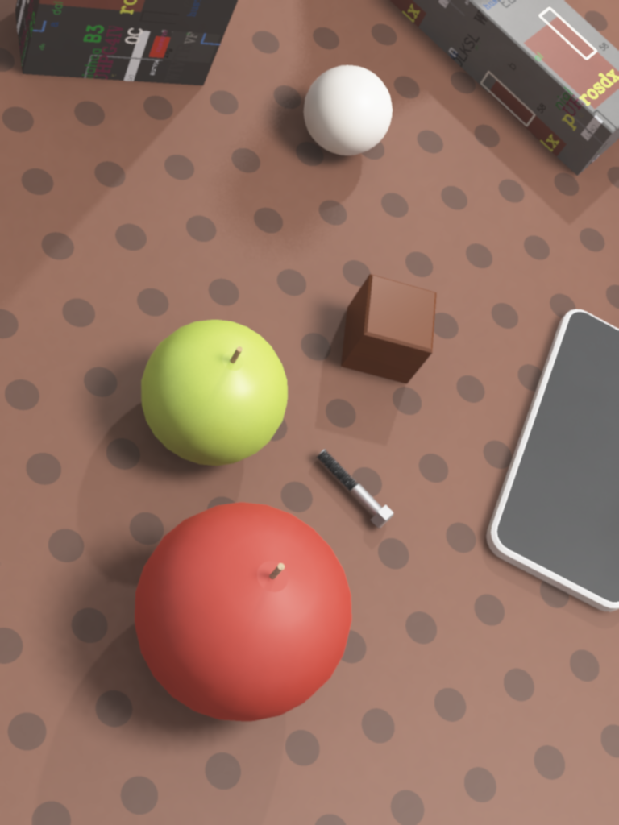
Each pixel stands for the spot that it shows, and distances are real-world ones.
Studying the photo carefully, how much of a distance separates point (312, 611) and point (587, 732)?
0.166 m

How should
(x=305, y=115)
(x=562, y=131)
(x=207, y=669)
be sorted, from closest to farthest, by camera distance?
1. (x=207, y=669)
2. (x=305, y=115)
3. (x=562, y=131)

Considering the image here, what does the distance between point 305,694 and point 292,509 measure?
10.8 cm

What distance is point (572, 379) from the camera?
2.301 ft

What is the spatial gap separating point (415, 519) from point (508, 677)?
79 millimetres

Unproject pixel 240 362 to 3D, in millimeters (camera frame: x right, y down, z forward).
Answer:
(-28, -20, 589)

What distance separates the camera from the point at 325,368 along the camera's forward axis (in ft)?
2.195

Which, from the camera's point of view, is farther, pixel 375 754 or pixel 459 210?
pixel 459 210

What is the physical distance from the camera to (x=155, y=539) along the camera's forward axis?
0.605m

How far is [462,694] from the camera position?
0.618 m

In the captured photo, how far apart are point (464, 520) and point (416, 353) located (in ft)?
0.254

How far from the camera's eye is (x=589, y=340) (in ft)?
2.348

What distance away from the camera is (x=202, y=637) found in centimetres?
52.3

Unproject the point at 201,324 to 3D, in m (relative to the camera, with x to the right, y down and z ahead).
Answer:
(-0.044, -0.036, 0.602)

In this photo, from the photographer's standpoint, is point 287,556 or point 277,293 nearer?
point 287,556

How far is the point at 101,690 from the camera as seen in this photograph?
1.868ft

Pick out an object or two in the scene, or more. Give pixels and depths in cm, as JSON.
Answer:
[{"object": "bolt", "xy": [356, 490], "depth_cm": 63.7}]

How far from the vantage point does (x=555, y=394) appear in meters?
0.694
